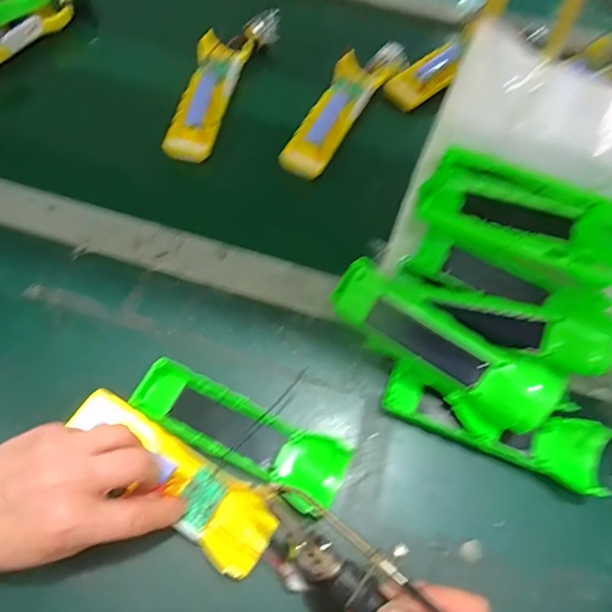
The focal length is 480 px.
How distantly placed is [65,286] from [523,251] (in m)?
0.377

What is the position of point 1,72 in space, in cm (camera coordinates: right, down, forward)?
(-33.6, -25.8, 52.8)

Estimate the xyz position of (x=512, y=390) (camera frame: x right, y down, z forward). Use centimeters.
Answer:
(14.4, 5.9, 33.4)

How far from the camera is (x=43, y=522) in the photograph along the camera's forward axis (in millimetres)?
247

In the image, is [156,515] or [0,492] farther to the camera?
[156,515]

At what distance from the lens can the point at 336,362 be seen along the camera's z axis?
1.284 feet

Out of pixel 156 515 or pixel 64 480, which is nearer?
pixel 64 480

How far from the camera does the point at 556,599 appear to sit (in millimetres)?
329

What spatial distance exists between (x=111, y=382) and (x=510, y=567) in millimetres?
325

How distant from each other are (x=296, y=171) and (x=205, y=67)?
15.2cm

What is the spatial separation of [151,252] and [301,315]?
5.78 inches

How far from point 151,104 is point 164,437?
52.8 cm

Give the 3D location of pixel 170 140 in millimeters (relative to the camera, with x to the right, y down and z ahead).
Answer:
(-133, -163, 470)

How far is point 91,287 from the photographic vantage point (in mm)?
409

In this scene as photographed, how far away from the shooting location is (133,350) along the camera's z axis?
0.385m

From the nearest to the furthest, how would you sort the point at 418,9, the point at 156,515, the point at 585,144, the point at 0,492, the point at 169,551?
1. the point at 0,492
2. the point at 156,515
3. the point at 169,551
4. the point at 585,144
5. the point at 418,9

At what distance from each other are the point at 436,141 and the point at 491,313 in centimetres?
14.7

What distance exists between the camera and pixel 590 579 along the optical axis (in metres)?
0.337

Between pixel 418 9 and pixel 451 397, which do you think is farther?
pixel 418 9

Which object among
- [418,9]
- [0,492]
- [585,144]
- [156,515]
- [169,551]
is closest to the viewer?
[0,492]

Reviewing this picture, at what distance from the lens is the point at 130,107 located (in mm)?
668

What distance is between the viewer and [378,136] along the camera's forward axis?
80.8cm

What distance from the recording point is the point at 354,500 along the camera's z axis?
345mm
